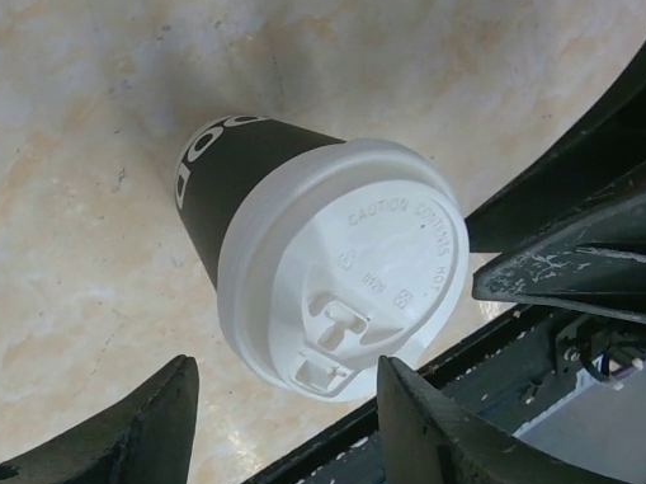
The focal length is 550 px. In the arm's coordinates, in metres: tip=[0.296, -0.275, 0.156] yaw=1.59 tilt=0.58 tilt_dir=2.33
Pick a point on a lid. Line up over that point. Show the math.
Lid: at (342, 275)
Spot straight below the gripper: (256, 332)
Error right in the picture ≈ 0.025 m
Error up in the picture ≈ 0.017 m
Picture right, in the arm's axes = (cos(yaw), sin(yaw)) = (cos(1.59), sin(1.59)) = (-0.019, 1.000)
Picture up, in the arm's axes = (-sin(yaw), cos(yaw)) = (-1.000, -0.019)
Move = error right * picture right + error up * picture up = 0.025 * (-0.019, 1.000) + 0.017 * (-1.000, -0.019) = (-0.017, 0.025) m
New position = tip + move = (0.296, -0.275) + (-0.017, 0.025) = (0.279, -0.250) m
Length of the move = sqrt((-0.017)^2 + 0.025^2) = 0.030 m
Lined up before the move (within 0.02 m)? 0.030 >= 0.02, so no
